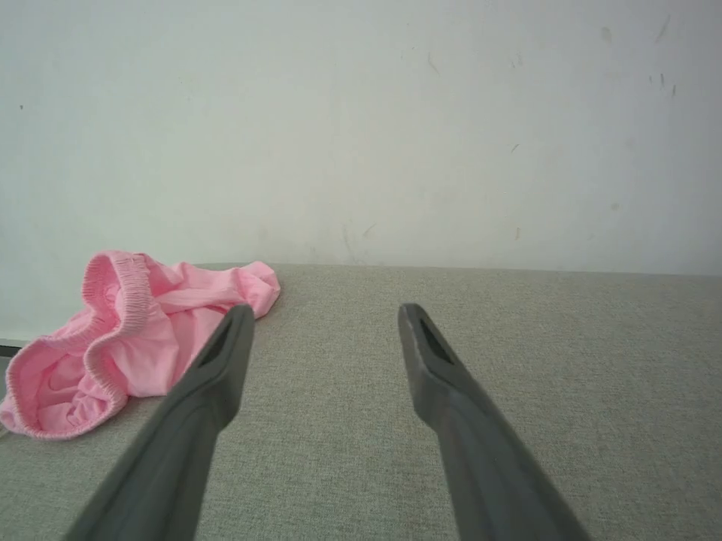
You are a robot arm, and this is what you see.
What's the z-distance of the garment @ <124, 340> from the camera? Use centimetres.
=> approximately 27.7 centimetres
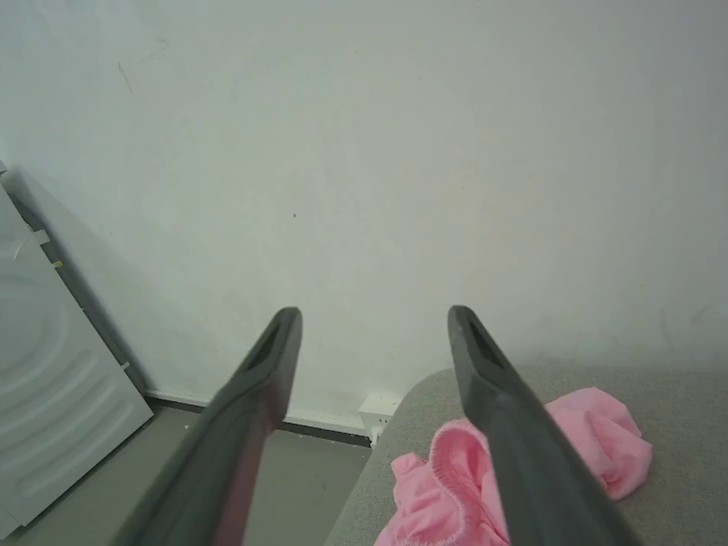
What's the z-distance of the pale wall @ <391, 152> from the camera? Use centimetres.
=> approximately 52.2 centimetres
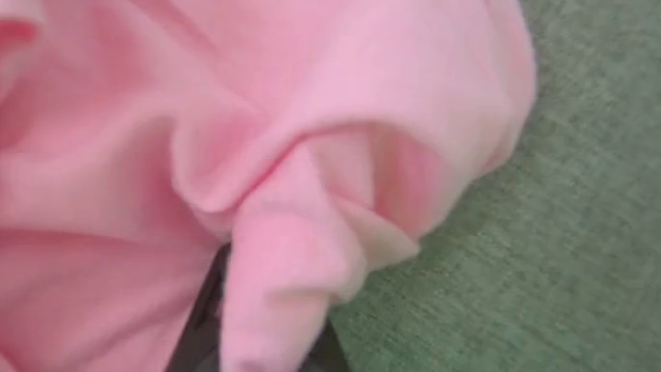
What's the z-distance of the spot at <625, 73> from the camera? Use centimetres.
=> approximately 10.9 centimetres
